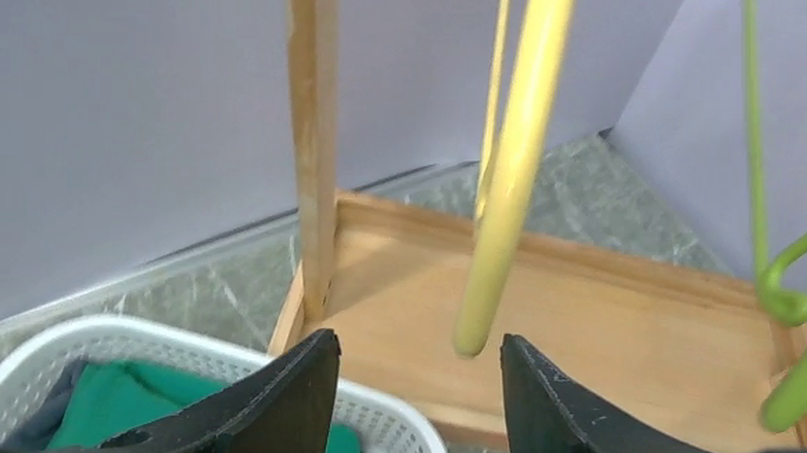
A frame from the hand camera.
(1) Please report the left/right offset of the green garment at 118,398 from the gripper. Answer in a sentence.
Solution: For the fingers to line up with the green garment at 118,398, the hand should shift 25 cm to the left.
